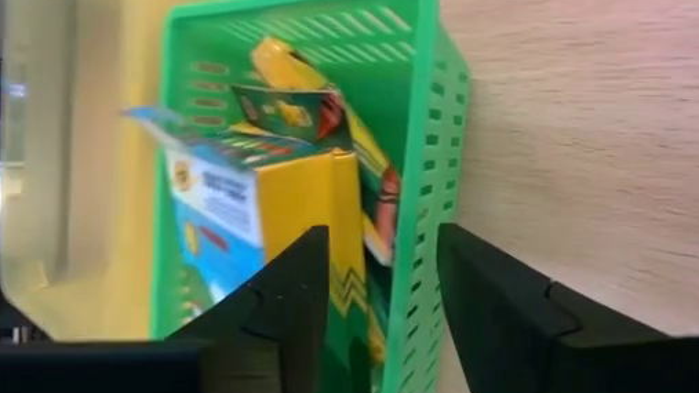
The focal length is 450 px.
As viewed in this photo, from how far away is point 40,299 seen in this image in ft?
0.823

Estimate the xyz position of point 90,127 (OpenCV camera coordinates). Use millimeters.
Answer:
(-161, -43, 277)

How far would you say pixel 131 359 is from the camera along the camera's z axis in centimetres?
3.5

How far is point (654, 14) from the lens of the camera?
0.130m

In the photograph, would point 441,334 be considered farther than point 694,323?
Yes

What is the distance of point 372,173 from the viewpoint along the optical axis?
147mm

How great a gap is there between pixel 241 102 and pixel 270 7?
0.047m

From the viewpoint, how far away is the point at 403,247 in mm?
120

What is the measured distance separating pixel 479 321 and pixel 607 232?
82mm

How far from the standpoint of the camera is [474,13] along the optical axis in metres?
0.160

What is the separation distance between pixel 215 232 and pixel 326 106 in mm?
55

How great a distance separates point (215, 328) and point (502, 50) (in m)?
0.137

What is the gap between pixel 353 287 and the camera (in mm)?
145

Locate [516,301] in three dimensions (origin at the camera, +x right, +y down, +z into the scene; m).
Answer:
(0.026, 0.016, 0.071)

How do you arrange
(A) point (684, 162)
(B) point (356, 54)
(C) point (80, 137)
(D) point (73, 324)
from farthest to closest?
(C) point (80, 137) > (D) point (73, 324) > (B) point (356, 54) > (A) point (684, 162)

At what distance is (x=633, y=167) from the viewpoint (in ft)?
0.446

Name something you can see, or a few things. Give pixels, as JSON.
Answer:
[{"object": "green tray", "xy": [441, 135]}]
